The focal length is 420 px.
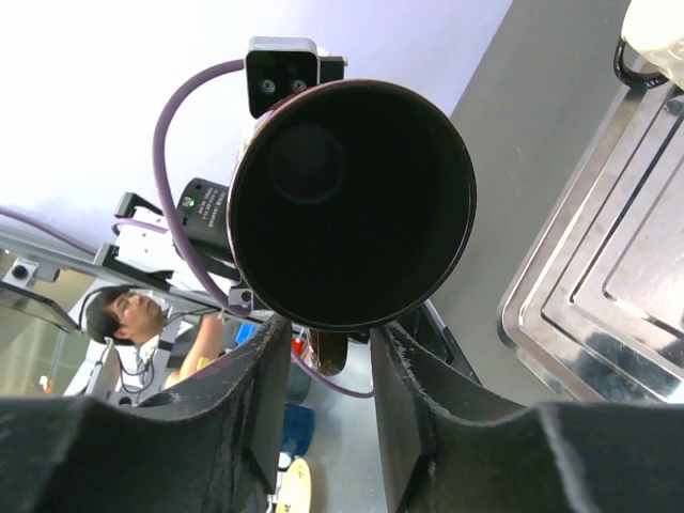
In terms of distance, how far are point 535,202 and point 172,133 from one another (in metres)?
0.568

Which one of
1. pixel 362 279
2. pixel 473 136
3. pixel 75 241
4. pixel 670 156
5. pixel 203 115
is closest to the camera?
pixel 362 279

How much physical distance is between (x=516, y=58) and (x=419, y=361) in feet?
2.007

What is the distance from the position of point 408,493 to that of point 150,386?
847 millimetres

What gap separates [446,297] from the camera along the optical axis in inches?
21.40

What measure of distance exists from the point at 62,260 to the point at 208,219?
621 millimetres

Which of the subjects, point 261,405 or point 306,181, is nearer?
point 261,405

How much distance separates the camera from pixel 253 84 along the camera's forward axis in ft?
0.787

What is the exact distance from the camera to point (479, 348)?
453 mm

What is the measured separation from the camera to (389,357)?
3.89 inches

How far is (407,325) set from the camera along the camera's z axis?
0.556 meters

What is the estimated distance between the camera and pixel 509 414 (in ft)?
0.197

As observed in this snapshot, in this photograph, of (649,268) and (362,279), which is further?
(649,268)

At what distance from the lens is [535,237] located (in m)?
0.431

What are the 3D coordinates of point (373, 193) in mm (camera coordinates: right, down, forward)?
(11, -24, 152)

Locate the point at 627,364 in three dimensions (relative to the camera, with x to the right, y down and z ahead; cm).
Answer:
(20.8, 7.6, 30.0)

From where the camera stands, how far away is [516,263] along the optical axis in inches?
17.44

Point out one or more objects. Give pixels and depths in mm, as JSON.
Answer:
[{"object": "handle", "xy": [331, 352], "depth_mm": 140}]
